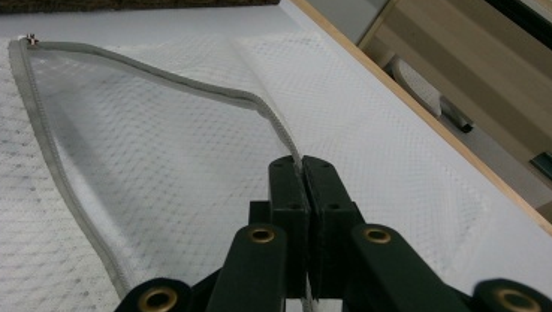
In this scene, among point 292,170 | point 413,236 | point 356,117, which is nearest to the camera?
point 292,170

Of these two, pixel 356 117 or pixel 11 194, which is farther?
pixel 356 117

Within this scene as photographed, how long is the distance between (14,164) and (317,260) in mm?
158

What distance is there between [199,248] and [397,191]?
0.586 feet

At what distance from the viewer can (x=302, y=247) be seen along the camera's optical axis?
79 mm

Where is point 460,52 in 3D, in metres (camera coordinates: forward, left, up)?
(1.220, -0.683, 0.383)

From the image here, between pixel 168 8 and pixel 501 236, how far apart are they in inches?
14.77

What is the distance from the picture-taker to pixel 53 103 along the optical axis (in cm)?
18.5

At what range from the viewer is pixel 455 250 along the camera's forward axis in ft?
0.85

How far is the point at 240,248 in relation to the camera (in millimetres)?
65

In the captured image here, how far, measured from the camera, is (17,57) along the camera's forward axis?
0.19 meters

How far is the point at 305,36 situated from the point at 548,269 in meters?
0.34

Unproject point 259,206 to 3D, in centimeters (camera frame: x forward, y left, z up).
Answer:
(9.2, 0.5, -1.4)

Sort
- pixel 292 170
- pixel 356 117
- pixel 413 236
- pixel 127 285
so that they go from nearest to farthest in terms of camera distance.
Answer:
pixel 292 170, pixel 127 285, pixel 413 236, pixel 356 117

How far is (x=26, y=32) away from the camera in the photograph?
21.0 centimetres

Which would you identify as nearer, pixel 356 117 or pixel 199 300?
pixel 199 300

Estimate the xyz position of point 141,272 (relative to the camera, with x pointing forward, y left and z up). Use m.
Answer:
(0.151, 0.064, -0.055)

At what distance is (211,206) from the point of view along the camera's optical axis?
0.621 feet

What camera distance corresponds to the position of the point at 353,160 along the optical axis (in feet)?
0.91

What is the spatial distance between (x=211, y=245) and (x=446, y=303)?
0.14 metres

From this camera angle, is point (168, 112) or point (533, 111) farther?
point (533, 111)

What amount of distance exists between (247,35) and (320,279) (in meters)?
0.30

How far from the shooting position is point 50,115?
0.18m
